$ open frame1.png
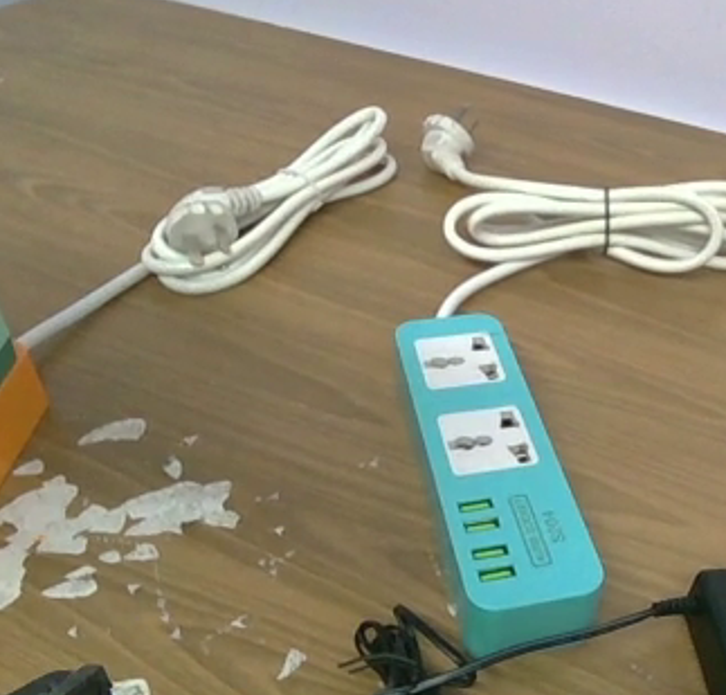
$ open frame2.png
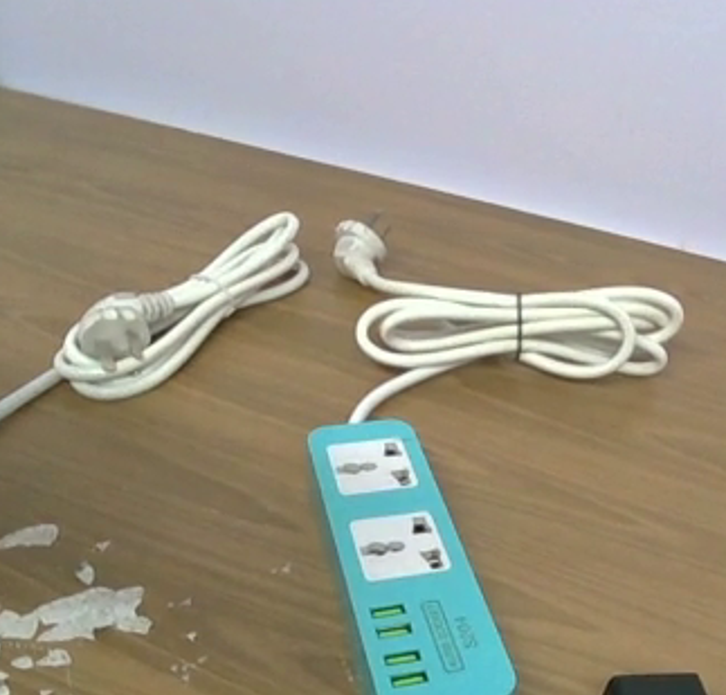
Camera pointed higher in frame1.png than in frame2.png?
No
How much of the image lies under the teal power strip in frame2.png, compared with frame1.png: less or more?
Less
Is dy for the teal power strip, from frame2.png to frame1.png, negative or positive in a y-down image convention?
Negative
